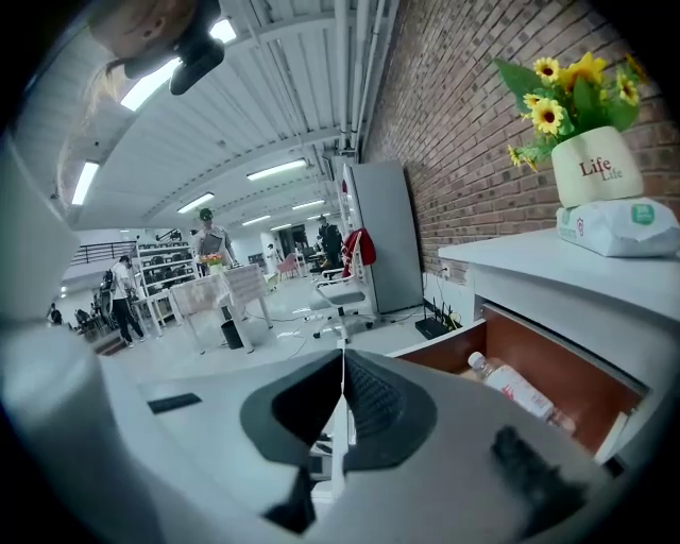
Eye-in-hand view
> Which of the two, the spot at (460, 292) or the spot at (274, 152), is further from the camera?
spot at (274, 152)
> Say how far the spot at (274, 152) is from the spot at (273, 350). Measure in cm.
311.1
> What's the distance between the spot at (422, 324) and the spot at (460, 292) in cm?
39.0
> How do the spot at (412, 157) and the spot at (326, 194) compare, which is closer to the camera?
spot at (412, 157)
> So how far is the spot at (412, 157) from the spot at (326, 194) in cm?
295.6
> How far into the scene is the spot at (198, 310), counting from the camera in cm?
118.1
